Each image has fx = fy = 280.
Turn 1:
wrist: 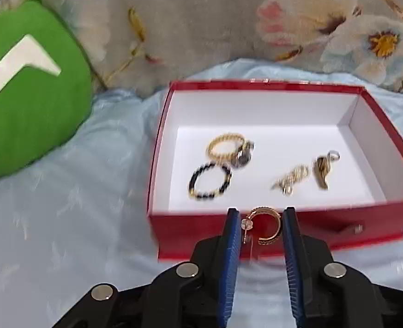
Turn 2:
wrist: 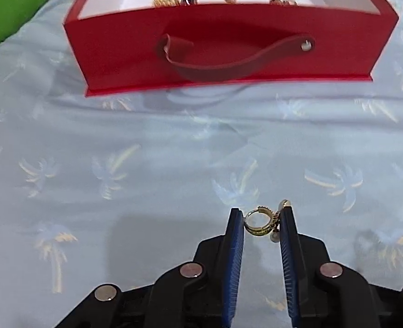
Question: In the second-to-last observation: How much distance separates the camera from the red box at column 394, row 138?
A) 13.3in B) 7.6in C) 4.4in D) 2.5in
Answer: A

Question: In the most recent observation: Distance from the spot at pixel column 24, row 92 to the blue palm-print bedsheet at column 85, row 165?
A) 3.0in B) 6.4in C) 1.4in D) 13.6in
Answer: B

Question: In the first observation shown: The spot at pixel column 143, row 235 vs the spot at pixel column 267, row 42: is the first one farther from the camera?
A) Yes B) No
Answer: B

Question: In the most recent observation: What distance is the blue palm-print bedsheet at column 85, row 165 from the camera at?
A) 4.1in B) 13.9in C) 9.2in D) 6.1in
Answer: C

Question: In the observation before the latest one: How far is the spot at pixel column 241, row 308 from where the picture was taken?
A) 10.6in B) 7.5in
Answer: A

